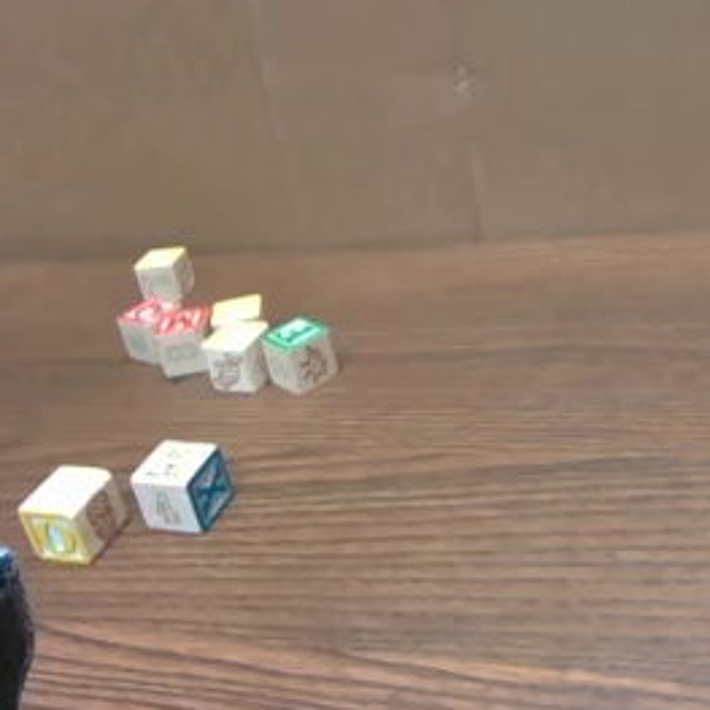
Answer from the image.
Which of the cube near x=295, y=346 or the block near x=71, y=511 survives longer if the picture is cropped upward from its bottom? the cube
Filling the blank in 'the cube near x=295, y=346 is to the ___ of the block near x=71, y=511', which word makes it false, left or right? left
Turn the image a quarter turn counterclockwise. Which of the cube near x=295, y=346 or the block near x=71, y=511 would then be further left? the cube
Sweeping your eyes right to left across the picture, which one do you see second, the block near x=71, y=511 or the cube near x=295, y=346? the block
